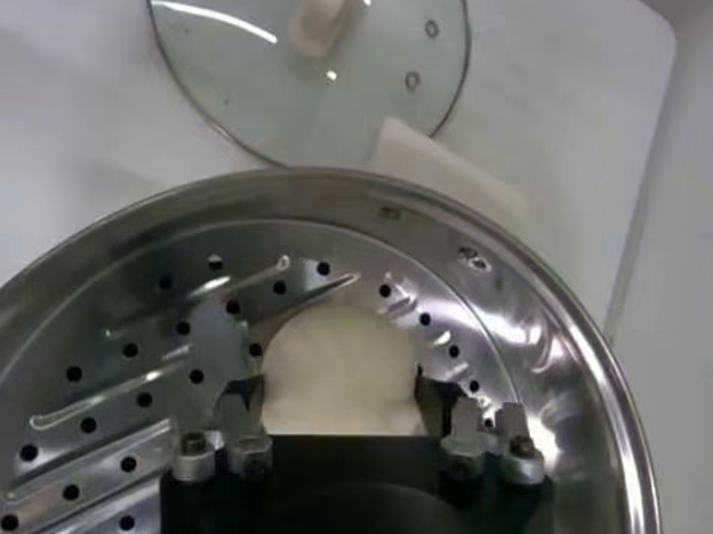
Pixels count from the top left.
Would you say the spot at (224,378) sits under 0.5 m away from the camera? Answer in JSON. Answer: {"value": true}
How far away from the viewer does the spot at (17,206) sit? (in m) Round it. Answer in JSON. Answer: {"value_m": 0.33}
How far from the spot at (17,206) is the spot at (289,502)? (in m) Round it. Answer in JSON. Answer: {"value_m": 0.31}
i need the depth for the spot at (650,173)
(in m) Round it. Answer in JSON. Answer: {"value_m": 0.54}
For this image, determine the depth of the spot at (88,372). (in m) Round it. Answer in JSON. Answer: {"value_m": 0.21}
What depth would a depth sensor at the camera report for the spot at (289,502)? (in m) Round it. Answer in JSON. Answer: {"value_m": 0.13}
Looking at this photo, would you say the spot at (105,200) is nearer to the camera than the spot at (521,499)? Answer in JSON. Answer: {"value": false}
